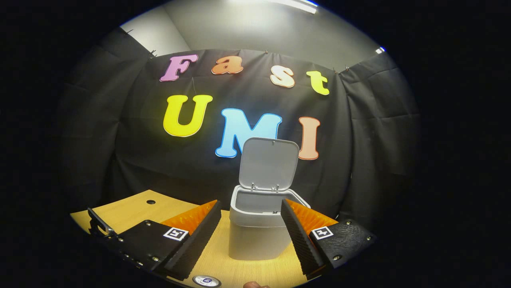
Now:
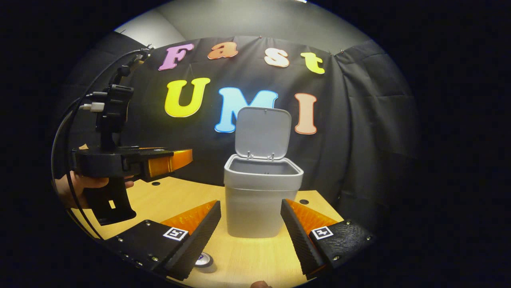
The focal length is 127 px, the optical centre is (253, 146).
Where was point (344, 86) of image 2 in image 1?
[348, 107]
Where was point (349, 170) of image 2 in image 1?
[348, 192]
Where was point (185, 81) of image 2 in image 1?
[186, 97]
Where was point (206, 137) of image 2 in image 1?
[206, 160]
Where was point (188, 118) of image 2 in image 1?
[187, 138]
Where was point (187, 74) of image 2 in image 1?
[188, 88]
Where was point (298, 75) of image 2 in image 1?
[302, 96]
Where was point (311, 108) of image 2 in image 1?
[315, 133]
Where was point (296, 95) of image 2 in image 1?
[300, 119]
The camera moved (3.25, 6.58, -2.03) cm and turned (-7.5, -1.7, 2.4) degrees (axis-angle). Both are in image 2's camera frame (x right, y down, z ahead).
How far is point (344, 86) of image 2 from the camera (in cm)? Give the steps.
Match in image 1: (348, 107)
Lens distortion: too large to triangulate
Estimated depth ≈ 71.4 cm
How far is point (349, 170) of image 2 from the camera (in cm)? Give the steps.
Match in image 1: (348, 192)
Lens distortion: too large to triangulate
Estimated depth ≈ 71.7 cm
